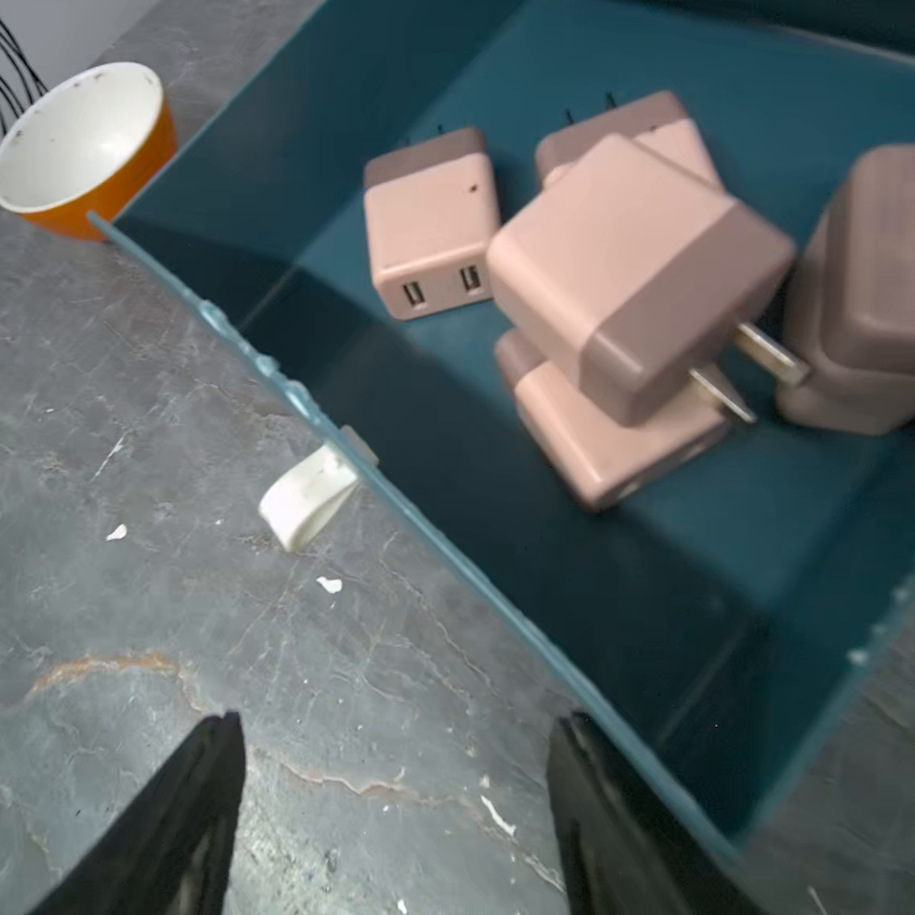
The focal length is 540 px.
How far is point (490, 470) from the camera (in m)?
0.155
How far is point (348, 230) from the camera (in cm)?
20.2
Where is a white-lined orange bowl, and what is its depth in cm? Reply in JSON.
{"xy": [82, 147], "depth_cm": 36.3}
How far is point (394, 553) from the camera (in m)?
0.228
